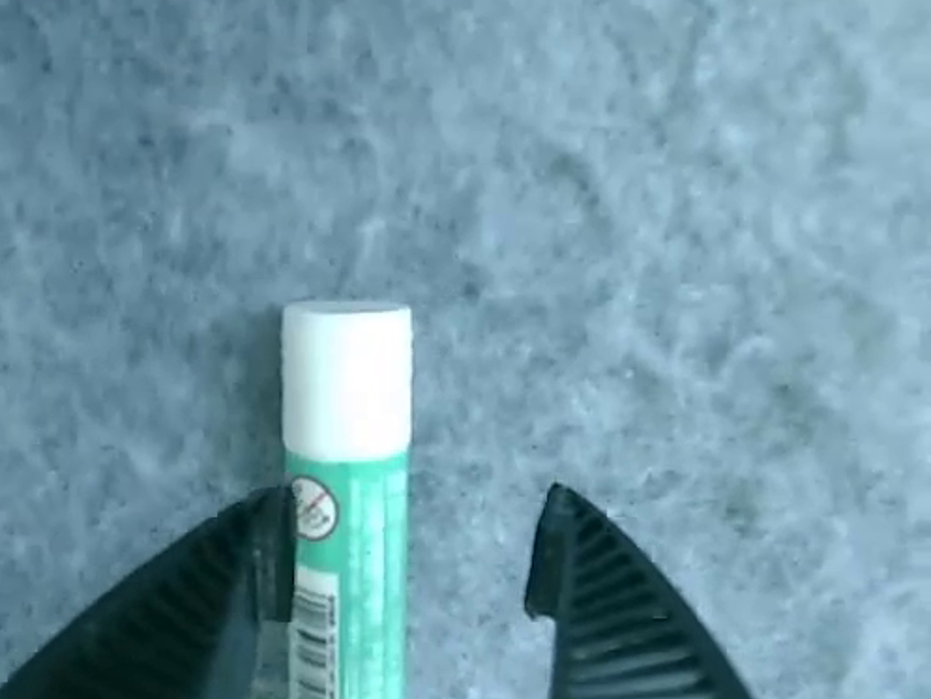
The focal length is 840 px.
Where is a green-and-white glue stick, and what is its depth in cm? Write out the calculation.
Position in the image: (347, 523)
Opposite edges: (295, 551), (407, 551)
Span in the image = 407 − 295 = 112 px
Real span ≈ 1.7 cm
Depth = focal length × real span / span in the image = 840 × 1.7 / 112 = 12.8 cm
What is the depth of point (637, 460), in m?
0.144
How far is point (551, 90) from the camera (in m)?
0.133
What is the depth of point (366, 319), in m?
0.116
